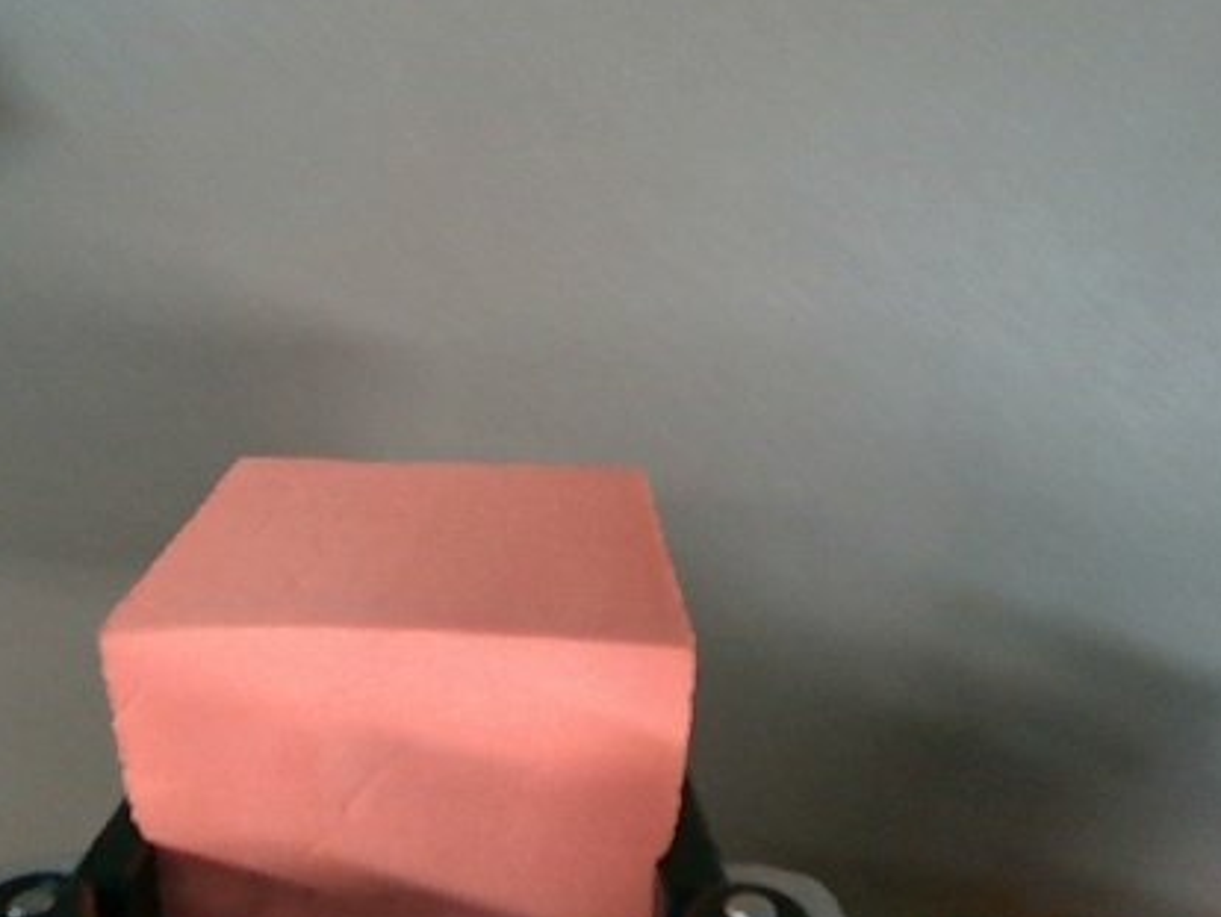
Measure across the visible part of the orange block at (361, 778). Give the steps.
True size ≈ 5.9 cm
Endpoints: (124, 772), (679, 787)
Apparent size = sqrt((679 - 124)^2 + (787 - 772)^2) = 555 px
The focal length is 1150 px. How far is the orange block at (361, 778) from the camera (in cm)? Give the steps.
Depth = focal length * true size / apparent size = 1150 * 5.9 / 555 = 12.2 cm
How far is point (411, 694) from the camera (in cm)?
11.7
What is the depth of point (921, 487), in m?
0.273
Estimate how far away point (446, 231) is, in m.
0.255
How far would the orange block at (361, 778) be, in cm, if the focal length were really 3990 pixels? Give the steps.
Depth = focal length * true size / apparent size = 3990 * 5.9 / 555 = 42.4 cm
